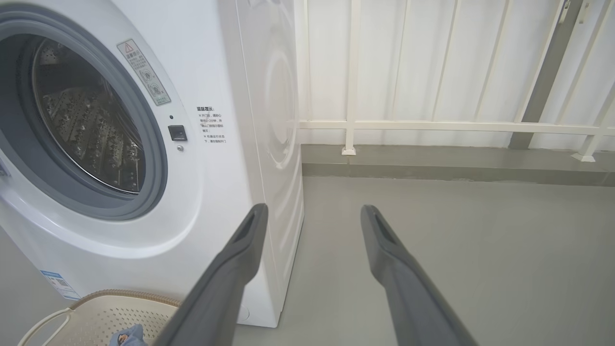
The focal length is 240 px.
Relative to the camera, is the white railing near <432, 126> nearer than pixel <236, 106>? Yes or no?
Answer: no
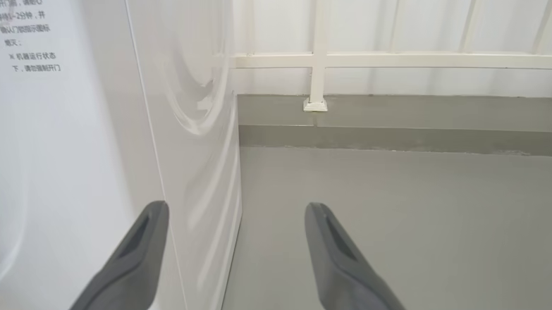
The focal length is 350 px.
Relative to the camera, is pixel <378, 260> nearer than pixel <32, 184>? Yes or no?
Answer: no
